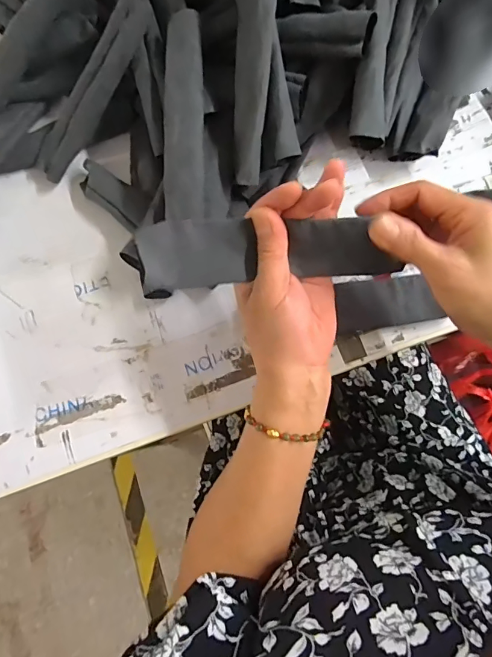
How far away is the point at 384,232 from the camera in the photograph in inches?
10.53

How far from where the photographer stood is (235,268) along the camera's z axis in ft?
0.978

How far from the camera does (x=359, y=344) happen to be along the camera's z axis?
0.389 meters

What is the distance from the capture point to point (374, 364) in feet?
1.731

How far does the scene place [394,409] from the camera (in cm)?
51.5

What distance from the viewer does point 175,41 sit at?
1.204 ft

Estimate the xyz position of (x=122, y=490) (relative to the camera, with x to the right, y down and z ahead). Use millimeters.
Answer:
(-315, 415, 1156)

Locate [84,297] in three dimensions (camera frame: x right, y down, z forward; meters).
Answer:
(-0.157, -0.032, 0.430)

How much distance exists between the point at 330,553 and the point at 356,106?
34.0cm

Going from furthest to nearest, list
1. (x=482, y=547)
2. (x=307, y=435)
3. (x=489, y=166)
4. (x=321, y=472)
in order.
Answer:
(x=321, y=472)
(x=489, y=166)
(x=307, y=435)
(x=482, y=547)

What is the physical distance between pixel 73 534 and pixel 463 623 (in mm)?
1149

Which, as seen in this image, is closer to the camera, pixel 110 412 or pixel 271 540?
pixel 271 540

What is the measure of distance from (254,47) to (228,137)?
75 mm

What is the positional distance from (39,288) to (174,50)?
257mm

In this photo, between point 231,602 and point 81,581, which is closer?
point 231,602

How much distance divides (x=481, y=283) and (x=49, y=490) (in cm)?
122.5

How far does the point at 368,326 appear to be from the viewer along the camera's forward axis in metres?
0.390

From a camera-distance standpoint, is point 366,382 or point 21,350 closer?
point 21,350

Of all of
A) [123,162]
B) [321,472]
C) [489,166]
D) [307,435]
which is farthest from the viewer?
[321,472]

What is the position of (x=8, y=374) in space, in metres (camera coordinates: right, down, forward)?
(-0.222, 0.043, 0.422)

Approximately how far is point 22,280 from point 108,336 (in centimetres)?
11.0

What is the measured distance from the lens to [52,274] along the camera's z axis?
0.440 metres

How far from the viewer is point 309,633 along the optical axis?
9.78 inches
